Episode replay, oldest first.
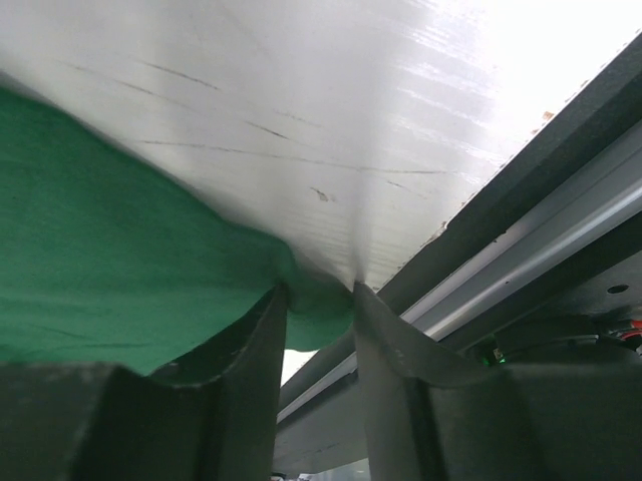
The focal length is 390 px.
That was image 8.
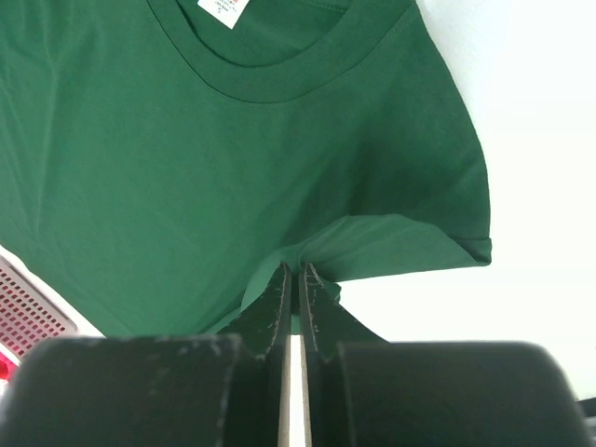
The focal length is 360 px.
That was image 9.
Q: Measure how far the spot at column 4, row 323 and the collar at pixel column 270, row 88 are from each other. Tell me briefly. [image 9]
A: Close to 61.4 cm.
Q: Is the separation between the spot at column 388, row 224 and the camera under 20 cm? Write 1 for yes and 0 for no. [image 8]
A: 1
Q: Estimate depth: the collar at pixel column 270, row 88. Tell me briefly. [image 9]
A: Roughly 24.6 cm from the viewpoint.
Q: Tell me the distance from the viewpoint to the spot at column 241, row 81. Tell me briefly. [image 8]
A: Somewhere near 8.1 cm.
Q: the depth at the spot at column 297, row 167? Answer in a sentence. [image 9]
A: The spot at column 297, row 167 sits about 27.0 cm away.
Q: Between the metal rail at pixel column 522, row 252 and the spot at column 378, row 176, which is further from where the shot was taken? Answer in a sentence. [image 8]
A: The metal rail at pixel column 522, row 252, it's more distant.
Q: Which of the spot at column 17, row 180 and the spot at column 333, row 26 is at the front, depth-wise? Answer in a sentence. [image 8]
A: The spot at column 333, row 26 is nearer the lens.
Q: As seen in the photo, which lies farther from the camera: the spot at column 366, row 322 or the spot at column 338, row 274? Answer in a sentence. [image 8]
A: That would be the spot at column 338, row 274.
